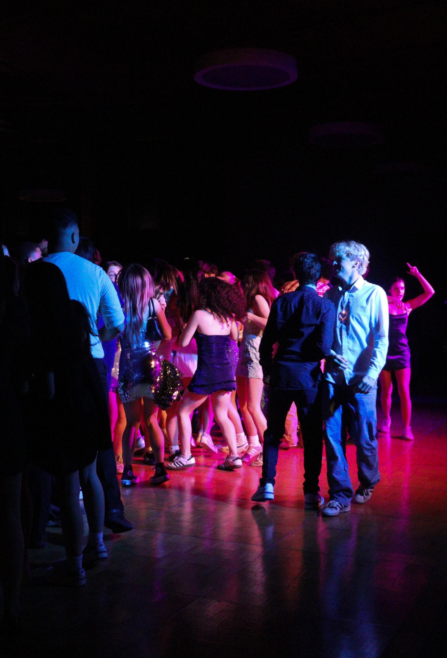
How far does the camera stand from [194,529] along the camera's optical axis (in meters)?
3.89

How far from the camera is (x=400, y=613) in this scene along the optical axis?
276 cm

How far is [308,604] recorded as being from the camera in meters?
2.86

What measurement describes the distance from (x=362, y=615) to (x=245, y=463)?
3002mm

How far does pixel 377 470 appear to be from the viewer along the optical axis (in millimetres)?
4402

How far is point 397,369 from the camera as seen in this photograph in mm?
6828

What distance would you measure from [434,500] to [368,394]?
103 centimetres

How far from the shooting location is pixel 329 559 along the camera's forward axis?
3.41m

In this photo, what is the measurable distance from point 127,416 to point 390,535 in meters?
2.05

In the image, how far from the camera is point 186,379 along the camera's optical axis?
19.2 ft

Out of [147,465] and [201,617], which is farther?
[147,465]

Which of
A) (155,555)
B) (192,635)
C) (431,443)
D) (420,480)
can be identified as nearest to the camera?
(192,635)

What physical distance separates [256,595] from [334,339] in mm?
1830

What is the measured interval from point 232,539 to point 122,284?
2056 mm

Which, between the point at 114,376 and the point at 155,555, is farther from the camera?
the point at 114,376

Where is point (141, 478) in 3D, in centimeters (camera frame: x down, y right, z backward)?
(119, -65, -518)

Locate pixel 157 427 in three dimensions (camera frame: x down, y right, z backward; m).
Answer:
(0.74, -0.50, -4.94)

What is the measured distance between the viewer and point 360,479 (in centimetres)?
439

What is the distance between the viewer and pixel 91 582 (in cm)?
310

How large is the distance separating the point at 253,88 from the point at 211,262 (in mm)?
5119

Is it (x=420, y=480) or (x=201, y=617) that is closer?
(x=201, y=617)

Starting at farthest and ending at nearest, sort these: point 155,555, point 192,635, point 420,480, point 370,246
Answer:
point 370,246
point 420,480
point 155,555
point 192,635

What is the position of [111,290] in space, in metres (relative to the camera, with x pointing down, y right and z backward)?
(-0.21, -0.61, -3.55)
